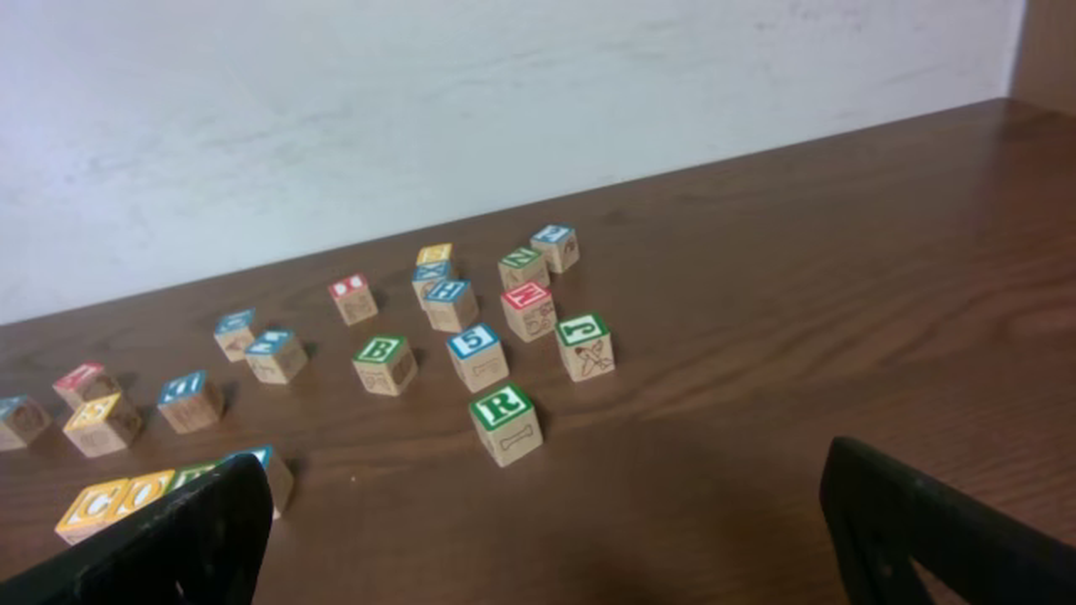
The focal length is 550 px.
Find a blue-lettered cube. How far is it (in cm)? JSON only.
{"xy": [476, 352], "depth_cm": 36.0}
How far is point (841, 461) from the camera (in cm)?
8.9
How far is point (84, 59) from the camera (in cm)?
50.9
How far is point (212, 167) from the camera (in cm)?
56.9
